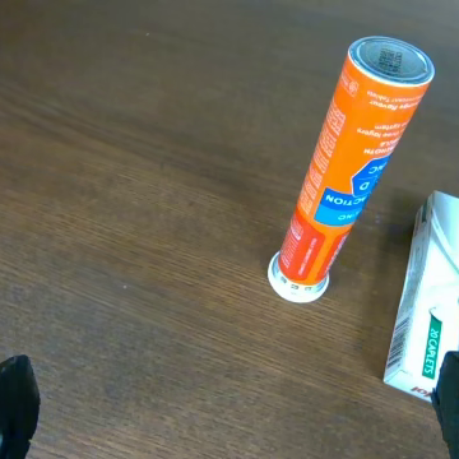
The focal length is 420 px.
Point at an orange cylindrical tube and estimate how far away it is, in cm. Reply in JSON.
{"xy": [388, 70], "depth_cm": 13.0}
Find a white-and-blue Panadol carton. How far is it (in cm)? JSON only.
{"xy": [457, 310], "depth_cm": 20.6}
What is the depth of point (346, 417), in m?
0.197
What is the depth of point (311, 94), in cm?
34.5
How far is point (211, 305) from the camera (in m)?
0.225
